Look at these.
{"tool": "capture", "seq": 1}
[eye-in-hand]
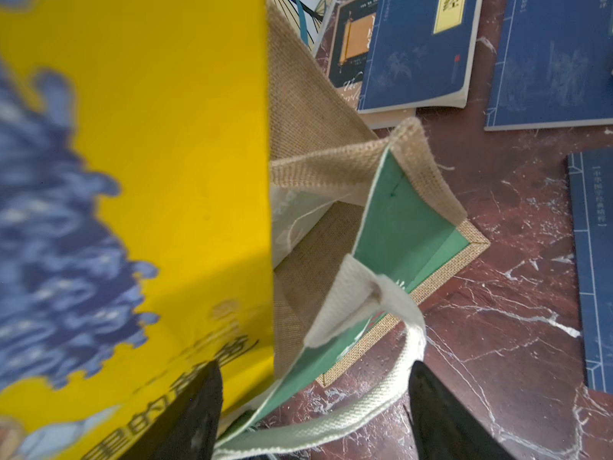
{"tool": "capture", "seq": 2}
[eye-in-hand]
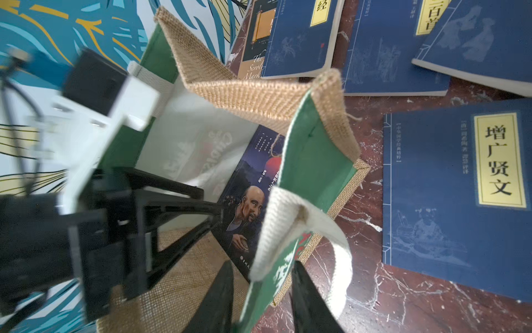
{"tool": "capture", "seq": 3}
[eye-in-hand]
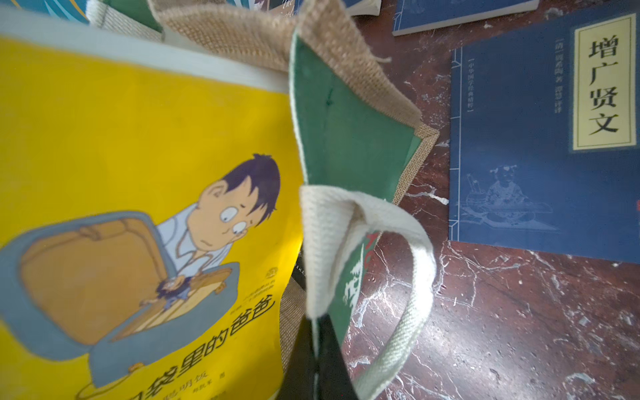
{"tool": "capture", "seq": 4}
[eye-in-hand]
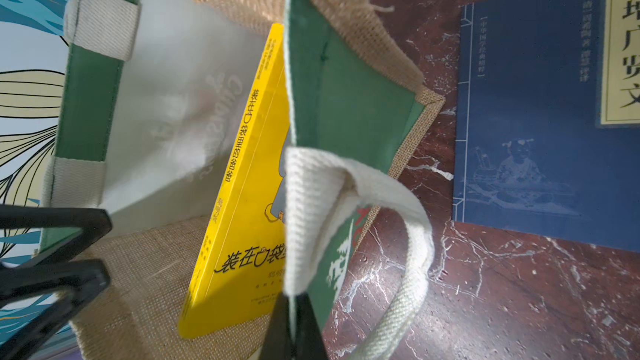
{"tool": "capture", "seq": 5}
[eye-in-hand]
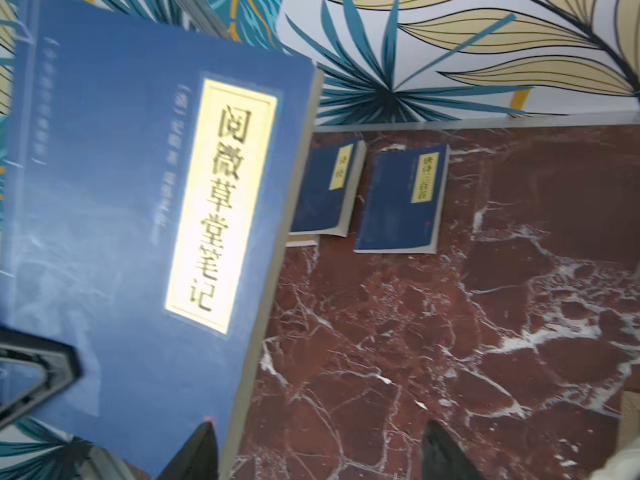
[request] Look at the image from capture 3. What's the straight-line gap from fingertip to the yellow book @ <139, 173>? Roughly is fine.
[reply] Roughly 8cm.
